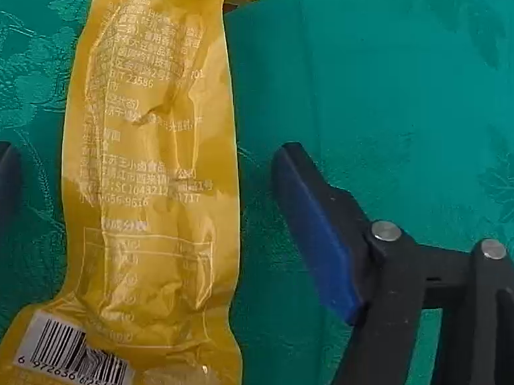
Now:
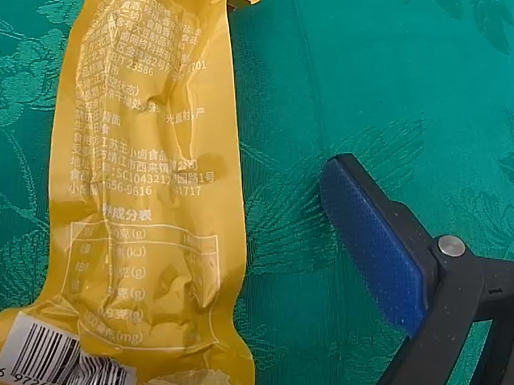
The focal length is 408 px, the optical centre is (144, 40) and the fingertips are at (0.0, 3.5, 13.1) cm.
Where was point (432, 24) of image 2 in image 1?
[428, 35]
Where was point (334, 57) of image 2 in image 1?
[333, 65]
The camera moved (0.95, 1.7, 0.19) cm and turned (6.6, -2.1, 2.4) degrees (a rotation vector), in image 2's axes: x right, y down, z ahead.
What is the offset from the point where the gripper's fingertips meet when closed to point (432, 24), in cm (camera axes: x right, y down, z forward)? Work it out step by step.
Same point in image 1: (428, 35)
Lens distortion: large, but it mostly cancels out here
Corrected for the turn = (428, 35) rotated by (-6.6, 2.1, -2.4) degrees = (452, 70)
Parallax in y = 70 - 24 = 46 px
Pixels from centre = 70 - 40 = 30 px
Depth = (focal length · move down - pixels from centre · move ahead) / parallax = (408 · 1.7 - 30 · 0.19) / 46 = (693.6 - 5.7) / 46 = 687.9 / 46 = 15.0 cm
Right of the camera ≈ 12.9 cm
Down from the camera ≈ -0.7 cm
Offset = (right, down, depth) - fingertips = (12.9, -0.7, 15.0) - (0.0, 3.5, 13.1) = (12.9, -4.2, 1.9) cm
Would the fingertips close on that exact spot? no
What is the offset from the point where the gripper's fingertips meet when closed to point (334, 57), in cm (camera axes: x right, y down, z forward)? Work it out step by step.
Same point in image 1: (333, 65)
Lens distortion: large, but it mostly cancels out here
Corrected for the turn = (333, 65) rotated by (-6.6, 2.1, -2.4) degrees = (356, 105)
Parallax in y = 105 - 57 = 48 px
Pixels from centre = 105 - 40 = 65 px
Depth = (focal length · move down - pixels from centre · move ahead) / parallax = (408 · 1.7 - 65 · 0.19) / 48 = (693.6 - 12.35) / 48 = 681.25 / 48 = 14.2 cm
Right of the camera ≈ 7.1 cm
Down from the camera ≈ 0.6 cm
Offset = (right, down, depth) - fingertips = (7.1, 0.6, 14.2) - (0.0, 3.5, 13.1) = (7.1, -2.9, 1.1) cm
Would the fingertips close on that exact spot? no
